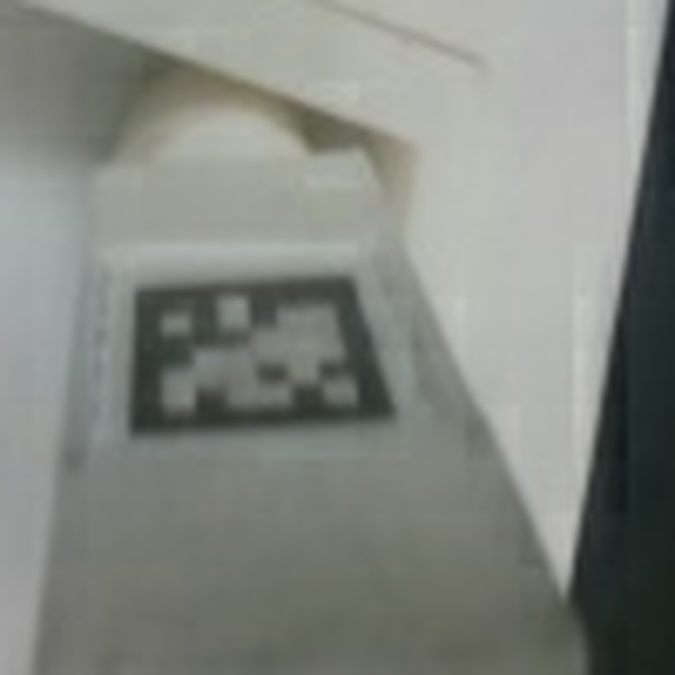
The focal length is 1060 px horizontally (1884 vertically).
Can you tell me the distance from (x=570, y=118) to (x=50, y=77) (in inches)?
2.66

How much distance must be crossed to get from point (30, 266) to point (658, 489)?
9.7 cm

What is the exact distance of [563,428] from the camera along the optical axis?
13.4 centimetres

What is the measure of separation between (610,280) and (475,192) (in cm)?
1.8

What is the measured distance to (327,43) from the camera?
0.122 meters

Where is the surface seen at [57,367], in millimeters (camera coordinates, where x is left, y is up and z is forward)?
(40, -3, 149)

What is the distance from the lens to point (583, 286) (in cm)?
13.2

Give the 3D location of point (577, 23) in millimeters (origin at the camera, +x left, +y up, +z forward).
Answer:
(-28, 21, 127)

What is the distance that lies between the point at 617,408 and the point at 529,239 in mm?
45

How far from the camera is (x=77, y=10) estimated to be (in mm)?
116

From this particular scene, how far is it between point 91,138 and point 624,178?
0.226 ft

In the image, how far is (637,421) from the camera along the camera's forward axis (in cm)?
17.0

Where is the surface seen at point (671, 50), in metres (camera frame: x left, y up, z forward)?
(-0.048, 0.024, 0.161)

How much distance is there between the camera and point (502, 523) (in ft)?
0.233

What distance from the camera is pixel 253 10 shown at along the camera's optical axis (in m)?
0.120

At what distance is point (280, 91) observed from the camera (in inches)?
4.80

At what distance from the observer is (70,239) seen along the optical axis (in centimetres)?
14.6

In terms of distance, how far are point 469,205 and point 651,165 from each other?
47 millimetres
